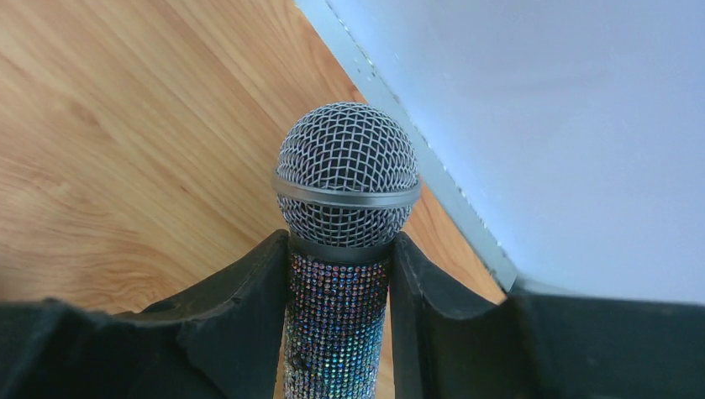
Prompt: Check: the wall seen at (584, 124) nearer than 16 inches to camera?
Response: yes

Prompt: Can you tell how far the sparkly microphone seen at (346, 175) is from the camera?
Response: 4.3 inches

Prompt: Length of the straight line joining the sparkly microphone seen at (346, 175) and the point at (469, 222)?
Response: 8.2 inches

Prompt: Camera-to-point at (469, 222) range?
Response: 11.5 inches

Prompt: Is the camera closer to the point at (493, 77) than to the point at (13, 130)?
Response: no

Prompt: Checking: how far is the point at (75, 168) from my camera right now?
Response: 5.0 inches

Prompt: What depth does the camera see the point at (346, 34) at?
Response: 8.1 inches

